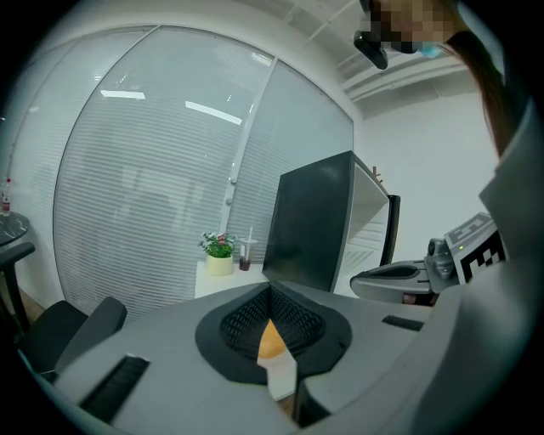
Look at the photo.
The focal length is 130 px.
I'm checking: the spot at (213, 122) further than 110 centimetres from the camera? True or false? False
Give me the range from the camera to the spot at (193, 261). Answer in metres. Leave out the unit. 0.561
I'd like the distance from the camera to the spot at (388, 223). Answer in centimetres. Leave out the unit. 46.0
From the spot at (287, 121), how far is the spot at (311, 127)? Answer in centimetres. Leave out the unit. 22.7
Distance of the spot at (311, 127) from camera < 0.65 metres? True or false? False
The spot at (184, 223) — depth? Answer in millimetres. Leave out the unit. 537
